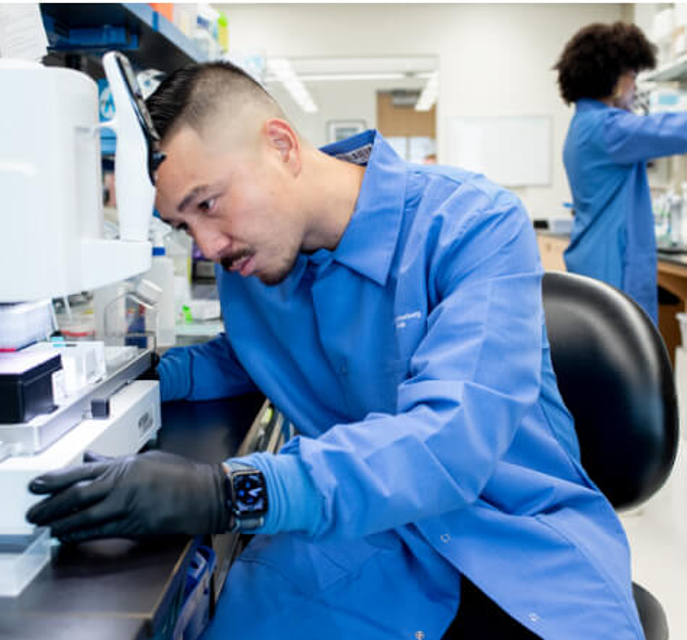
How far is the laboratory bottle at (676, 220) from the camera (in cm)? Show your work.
Opposite edges: (677, 195), (676, 245)
Real span: about 26.6 cm
Span in the image = sqrt((677 - 676)^2 + (245 - 195)^2) = 50 px
Focal length: about 650 px
Depth = focal length * real span / span in the image = 650 * 26.6 / 50 = 345.8 cm
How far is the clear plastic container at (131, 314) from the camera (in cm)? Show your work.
Opposite edges: (140, 280), (140, 348)
Real span: about 16.3 cm
Span in the image = 348 - 280 = 68 px
Depth = focal length * real span / span in the image = 650 * 16.3 / 68 = 155.8 cm
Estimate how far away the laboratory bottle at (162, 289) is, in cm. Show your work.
Opposite edges: (157, 244), (164, 348)
Real span: about 27.9 cm
Span in the image = sqrt((164 - 157)^2 + (348 - 244)^2) = 104 px
Depth = focal length * real span / span in the image = 650 * 27.9 / 104 = 174.4 cm
